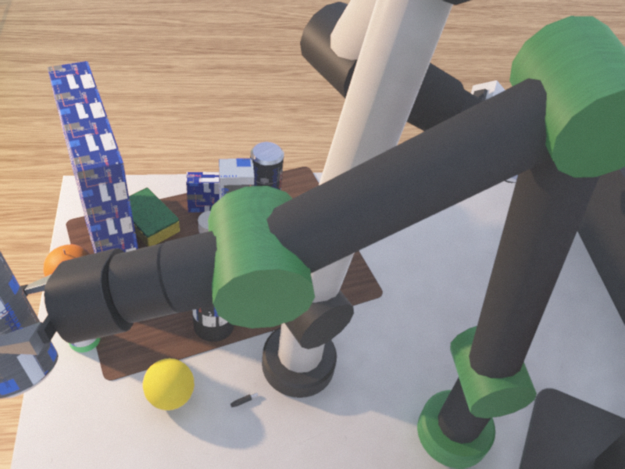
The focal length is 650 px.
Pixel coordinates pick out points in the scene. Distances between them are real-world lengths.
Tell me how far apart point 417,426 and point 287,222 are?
1.689ft

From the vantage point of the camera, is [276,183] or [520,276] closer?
[520,276]

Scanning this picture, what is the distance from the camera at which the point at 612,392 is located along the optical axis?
3.127ft

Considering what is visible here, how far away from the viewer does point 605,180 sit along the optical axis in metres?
1.07

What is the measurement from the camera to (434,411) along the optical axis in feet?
2.84

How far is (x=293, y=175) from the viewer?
118.2 cm

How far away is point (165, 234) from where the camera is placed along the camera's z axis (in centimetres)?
104.5

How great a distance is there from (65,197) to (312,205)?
753 mm

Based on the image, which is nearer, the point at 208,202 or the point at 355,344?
the point at 355,344

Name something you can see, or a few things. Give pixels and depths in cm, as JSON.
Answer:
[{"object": "plug", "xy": [244, 399], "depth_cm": 88.0}, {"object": "sponge", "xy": [152, 217], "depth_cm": 104.1}, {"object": "box", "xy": [202, 191], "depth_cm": 106.3}]

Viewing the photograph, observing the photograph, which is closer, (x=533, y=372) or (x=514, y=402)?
(x=514, y=402)

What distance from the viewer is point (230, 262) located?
1.527 feet

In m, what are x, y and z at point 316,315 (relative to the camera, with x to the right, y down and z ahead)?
(0.005, 0.094, 0.757)

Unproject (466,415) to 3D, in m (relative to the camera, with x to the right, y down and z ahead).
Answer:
(0.187, 0.219, 0.787)

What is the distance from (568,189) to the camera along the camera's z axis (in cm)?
47.8

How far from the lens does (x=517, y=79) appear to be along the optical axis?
0.46m

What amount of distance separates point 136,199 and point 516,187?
2.322 feet

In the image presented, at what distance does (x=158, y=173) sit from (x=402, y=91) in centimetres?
155.2
